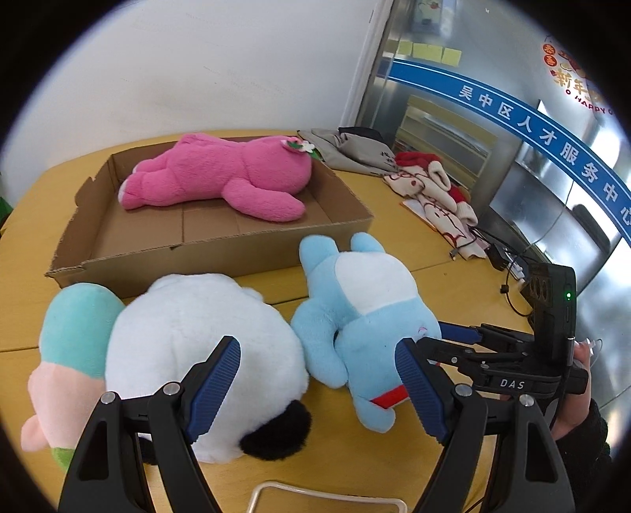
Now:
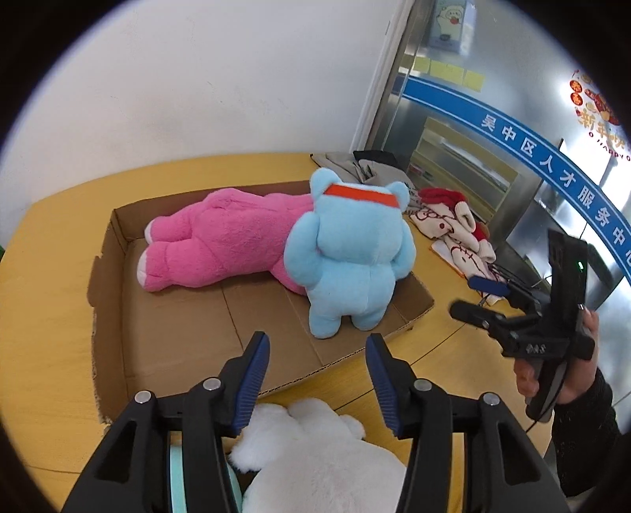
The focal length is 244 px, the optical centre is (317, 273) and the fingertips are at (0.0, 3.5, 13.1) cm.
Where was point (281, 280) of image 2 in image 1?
[229, 200]
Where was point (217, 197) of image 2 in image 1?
[186, 137]
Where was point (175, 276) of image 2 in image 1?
[145, 194]
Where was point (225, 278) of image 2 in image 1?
[185, 199]
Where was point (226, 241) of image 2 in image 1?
[184, 164]
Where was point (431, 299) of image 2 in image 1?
[369, 214]
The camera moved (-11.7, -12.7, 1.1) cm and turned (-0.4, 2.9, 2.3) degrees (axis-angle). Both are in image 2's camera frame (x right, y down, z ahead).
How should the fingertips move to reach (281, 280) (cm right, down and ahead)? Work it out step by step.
Same point in image 1: (229, 200)
Lens distortion: too large to triangulate
Depth ≈ 35.0 cm
Right of the camera ≈ -5.3 cm
Down from the camera ≈ 1.1 cm
From the fingertips = (right, down, depth) - fingertips = (-5.3, 1.1, 35.0) - (0.0, 3.5, 13.1) = (-5.3, -2.4, 21.9) cm
Would the fingertips close on that exact spot? no
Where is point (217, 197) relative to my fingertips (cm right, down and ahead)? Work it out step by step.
Same point in image 1: (186, 137)
Lens distortion: too large to triangulate
Depth ≈ 30.8 cm
Right of the camera ≈ -14.0 cm
Down from the camera ≈ -10.5 cm
From the fingertips = (right, down, depth) - fingertips = (-14.0, -10.5, 30.8) - (0.0, 3.5, 13.1) = (-14.0, -14.0, 17.7) cm
Would the fingertips close on that exact spot? no
